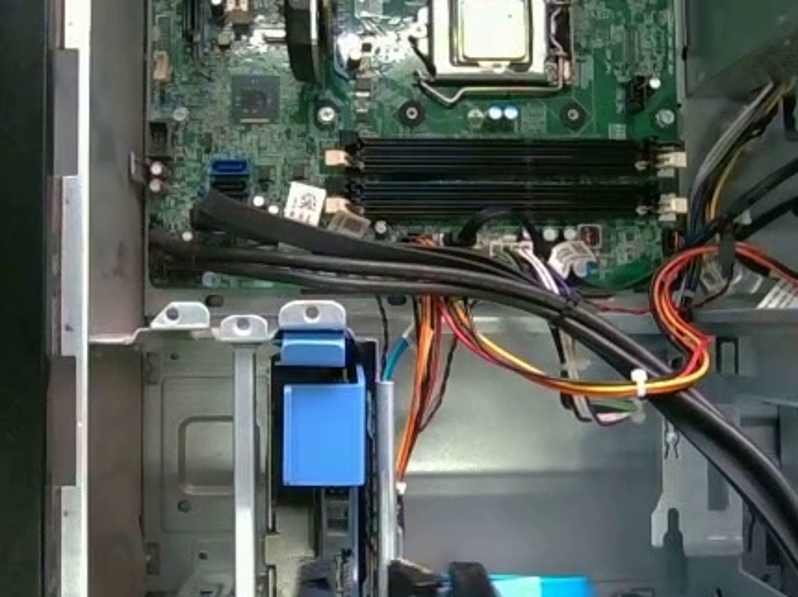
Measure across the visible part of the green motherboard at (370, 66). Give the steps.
Actual size ~ 24.5 cm
Opposite edges: (149, 66), (676, 66)
Size in pixels = 676 - 149 = 527 px
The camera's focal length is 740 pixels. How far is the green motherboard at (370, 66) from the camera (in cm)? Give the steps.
Depth = focal length * actual size / size in pixels = 740 * 24.5 / 527 = 34.4 cm
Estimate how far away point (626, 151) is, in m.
0.334
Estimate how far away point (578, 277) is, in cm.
33.3
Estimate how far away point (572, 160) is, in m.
0.332
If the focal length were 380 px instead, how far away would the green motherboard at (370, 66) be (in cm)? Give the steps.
Depth = focal length * actual size / size in pixels = 380 * 24.5 / 527 = 17.7 cm
